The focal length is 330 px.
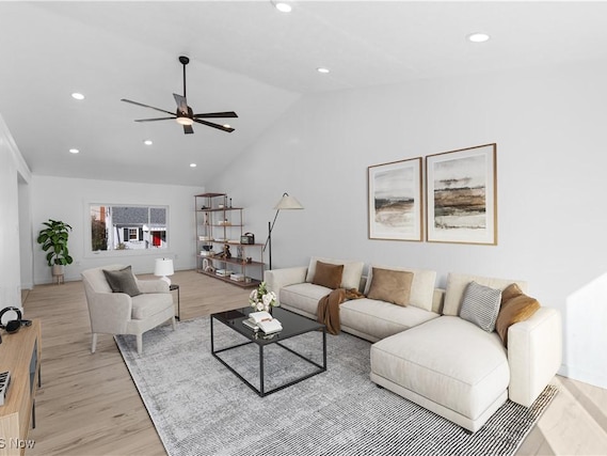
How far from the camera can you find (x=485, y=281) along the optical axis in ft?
10.0

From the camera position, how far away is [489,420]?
7.09ft

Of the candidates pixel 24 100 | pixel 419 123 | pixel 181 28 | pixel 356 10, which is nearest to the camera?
pixel 356 10

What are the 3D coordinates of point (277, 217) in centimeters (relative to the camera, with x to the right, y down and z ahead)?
(-49, -21, 635)

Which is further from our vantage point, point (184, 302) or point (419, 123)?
point (184, 302)

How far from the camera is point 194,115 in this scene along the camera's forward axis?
387cm

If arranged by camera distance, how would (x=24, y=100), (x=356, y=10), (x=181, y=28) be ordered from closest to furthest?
(x=356, y=10) < (x=181, y=28) < (x=24, y=100)

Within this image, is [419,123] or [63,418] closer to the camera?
[63,418]

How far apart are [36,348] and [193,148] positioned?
510 centimetres

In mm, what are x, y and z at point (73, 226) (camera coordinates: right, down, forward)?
(-5283, -26, 7741)

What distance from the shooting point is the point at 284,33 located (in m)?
2.95

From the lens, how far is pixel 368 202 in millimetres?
4481

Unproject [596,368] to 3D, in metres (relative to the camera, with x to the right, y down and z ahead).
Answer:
(2.42, 1.16, 2.59)

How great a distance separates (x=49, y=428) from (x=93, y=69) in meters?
3.91

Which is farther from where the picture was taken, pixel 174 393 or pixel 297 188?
pixel 297 188

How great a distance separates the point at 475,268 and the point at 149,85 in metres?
4.74

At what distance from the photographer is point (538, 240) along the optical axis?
2895mm

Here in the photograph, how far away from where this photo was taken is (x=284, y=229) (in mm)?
6173

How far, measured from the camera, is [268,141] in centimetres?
648

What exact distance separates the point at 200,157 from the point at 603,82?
6.84 metres

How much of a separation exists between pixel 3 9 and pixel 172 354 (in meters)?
3.54

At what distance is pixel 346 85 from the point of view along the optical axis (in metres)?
4.43

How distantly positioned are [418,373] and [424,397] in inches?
7.1
